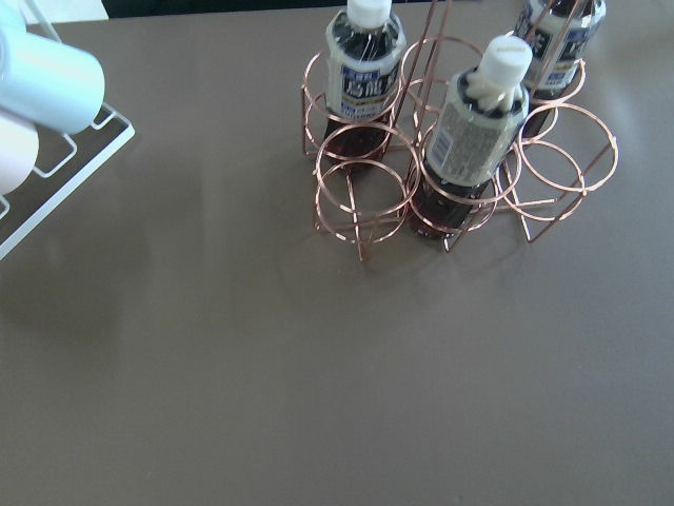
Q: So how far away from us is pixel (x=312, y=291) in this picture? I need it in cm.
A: The camera is 48.2 centimetres from pixel (x=312, y=291).
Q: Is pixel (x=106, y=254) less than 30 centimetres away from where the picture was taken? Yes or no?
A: no
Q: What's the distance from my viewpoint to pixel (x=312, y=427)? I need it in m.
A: It's roughly 0.437 metres from the lens.
